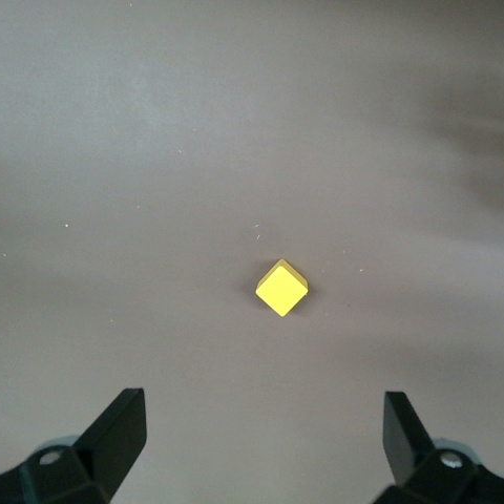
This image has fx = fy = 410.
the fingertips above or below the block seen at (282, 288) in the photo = Below.
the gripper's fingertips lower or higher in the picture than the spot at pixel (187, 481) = Higher.
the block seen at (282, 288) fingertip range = 13.9 in.
